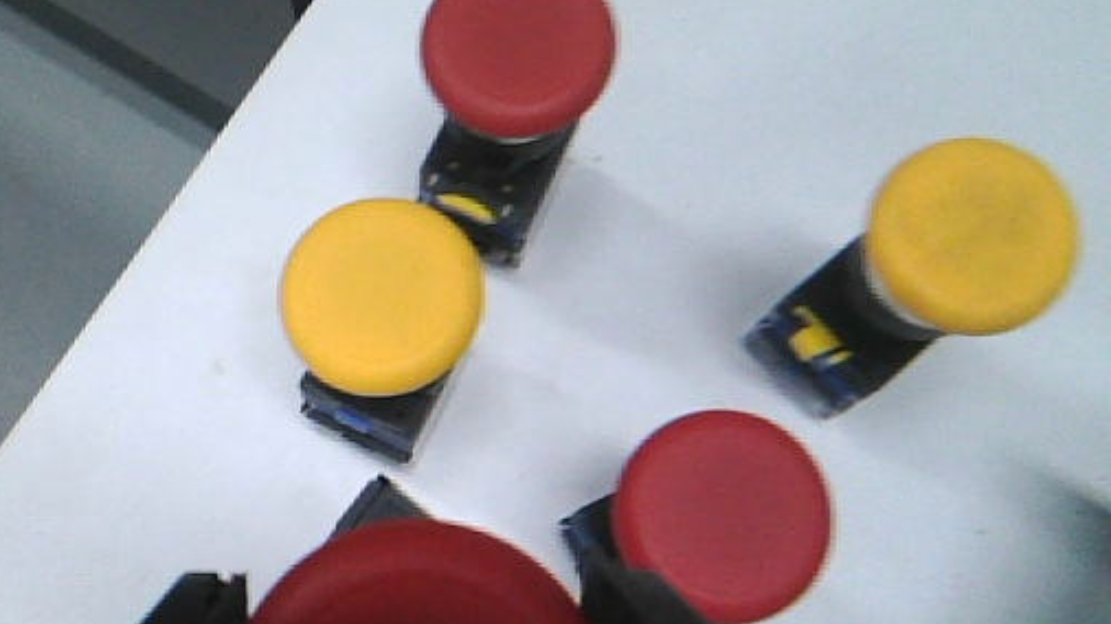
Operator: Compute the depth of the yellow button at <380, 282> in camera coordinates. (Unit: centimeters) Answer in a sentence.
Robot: The yellow button at <380, 282> sits 19.9 centimeters from the camera.
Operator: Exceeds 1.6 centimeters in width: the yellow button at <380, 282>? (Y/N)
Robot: Y
